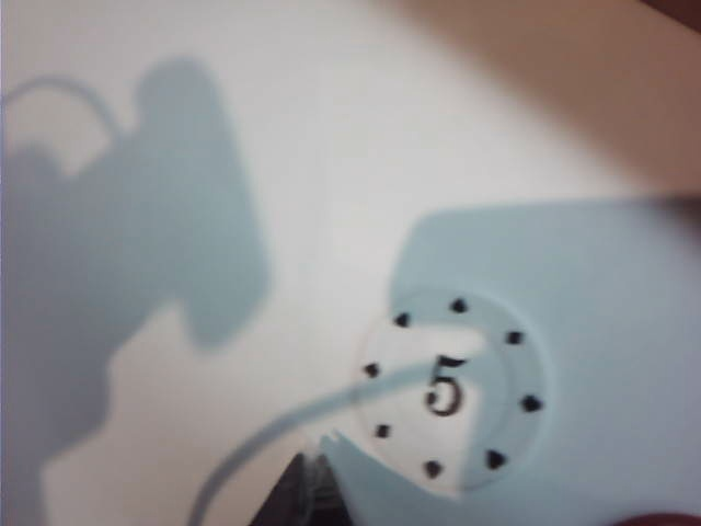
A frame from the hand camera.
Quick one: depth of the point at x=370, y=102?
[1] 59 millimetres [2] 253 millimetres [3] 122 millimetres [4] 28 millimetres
[3] 122 millimetres
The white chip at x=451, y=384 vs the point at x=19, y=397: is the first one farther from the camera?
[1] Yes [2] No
[2] No
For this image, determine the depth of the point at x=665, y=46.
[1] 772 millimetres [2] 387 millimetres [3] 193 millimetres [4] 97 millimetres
[4] 97 millimetres
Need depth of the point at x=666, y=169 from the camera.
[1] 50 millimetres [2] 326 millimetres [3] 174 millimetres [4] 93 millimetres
[4] 93 millimetres
